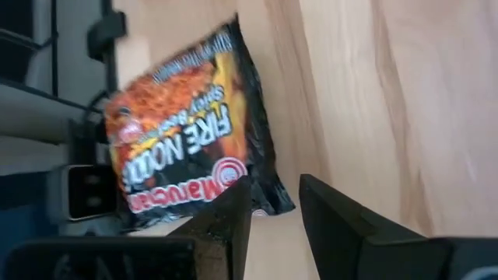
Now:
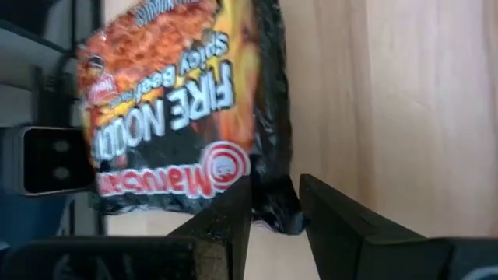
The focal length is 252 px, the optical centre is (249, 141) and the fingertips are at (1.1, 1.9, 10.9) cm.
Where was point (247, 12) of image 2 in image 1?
[234, 70]
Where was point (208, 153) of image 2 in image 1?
[216, 167]
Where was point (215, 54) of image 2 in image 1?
[216, 99]
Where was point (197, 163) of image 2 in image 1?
[209, 175]
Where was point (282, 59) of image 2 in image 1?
[260, 100]
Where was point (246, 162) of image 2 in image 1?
[244, 170]
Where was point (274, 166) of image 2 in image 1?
[263, 171]
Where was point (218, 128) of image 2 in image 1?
[222, 149]
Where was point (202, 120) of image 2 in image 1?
[210, 145]
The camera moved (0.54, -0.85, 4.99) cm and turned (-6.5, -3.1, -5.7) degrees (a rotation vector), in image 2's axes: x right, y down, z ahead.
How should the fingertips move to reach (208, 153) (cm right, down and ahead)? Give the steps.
Match in image 1: (216, 167)
Lens distortion: small
Without the rotation = (216, 167) rotated by (6.5, 3.1, 5.7) degrees = (229, 136)
Shift in x = 229 - 208 = 21 px
Pixels from centre = 229 - 249 = -20 px
Depth = (focal length * move right - pixels from centre * move ahead) / shift = (252 * 0.54 - (-20) * 4.99) / 21 = (136.08 - (-99.8)) / 21 = 235.88 / 21 = 11.2 cm
Right of the camera = (x - centre x) * depth / focal length = (208 - 249) * 11.2 / 252 = -1.8 cm
Down from the camera = (y - centre y) * depth / focal length = (153 - 141) * 11.2 / 252 = 0.5 cm
Offset = (right, down, depth) - fingertips = (-1.8, 0.5, 11.2) - (1.1, 1.9, 10.9) = (-2.9, -1.4, 0.3) cm
Is that point where the fingertips would close? maybe
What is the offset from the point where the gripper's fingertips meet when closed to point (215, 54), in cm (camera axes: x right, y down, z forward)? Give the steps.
Match in image 1: (216, 99)
Lens distortion: small
Without the rotation = (216, 99) rotated by (6.5, 3.1, 5.7) degrees = (235, 67)
Shift in x = 235 - 215 = 20 px
Pixels from centre = 235 - 249 = -14 px
Depth = (focal length * move right - pixels from centre * move ahead) / shift = (252 * 0.54 - (-14) * 4.99) / 20 = (136.08 - (-69.86)) / 20 = 205.94 / 20 = 10.3 cm
Right of the camera = (x - centre x) * depth / focal length = (215 - 249) * 10.3 / 252 = -1.4 cm
Down from the camera = (y - centre y) * depth / focal length = (54 - 141) * 10.3 / 252 = -3.6 cm
Offset = (right, down, depth) - fingertips = (-1.4, -3.6, 10.3) - (1.1, 1.9, 10.9) = (-2.5, -5.5, -0.6) cm
Is that point where the fingertips would close? no
